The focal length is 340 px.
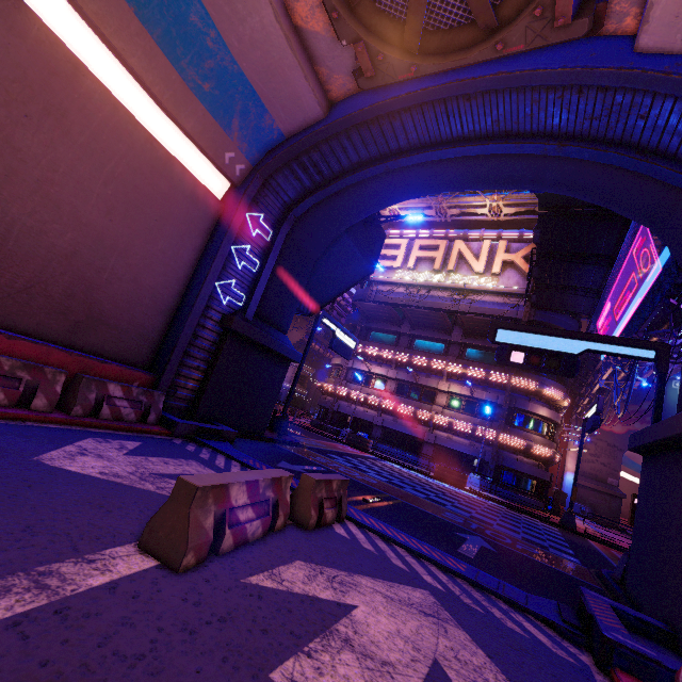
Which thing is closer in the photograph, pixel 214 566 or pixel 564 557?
pixel 214 566

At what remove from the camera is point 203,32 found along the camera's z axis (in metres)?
8.95

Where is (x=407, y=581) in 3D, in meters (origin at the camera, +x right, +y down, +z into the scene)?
(1.02, 3.67, 5.21)

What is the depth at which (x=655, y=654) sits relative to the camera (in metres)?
4.40

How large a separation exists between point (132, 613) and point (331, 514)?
4296 mm

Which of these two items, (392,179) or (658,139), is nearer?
(658,139)

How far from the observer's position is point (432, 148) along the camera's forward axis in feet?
37.9

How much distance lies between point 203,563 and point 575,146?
12405mm

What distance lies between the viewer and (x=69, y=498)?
424 cm

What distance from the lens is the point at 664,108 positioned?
743 centimetres

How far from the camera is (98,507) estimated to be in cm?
425

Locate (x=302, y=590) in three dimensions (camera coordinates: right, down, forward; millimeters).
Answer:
(-449, 2885, 3938)

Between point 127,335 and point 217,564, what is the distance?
846 centimetres

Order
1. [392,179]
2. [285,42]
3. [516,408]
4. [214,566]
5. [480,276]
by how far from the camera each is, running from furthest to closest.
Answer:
[480,276]
[516,408]
[392,179]
[285,42]
[214,566]

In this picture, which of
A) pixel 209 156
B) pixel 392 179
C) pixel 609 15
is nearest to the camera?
pixel 609 15

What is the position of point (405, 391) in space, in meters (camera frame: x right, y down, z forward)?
(6.20, 4.87, 32.78)

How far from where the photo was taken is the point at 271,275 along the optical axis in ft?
46.3

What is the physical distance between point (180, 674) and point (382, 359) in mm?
32162

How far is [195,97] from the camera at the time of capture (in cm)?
994

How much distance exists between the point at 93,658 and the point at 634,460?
73.6 m

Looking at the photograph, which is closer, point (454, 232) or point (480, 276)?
point (480, 276)

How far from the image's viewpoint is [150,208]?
33.0ft

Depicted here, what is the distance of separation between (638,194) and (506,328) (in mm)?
5474
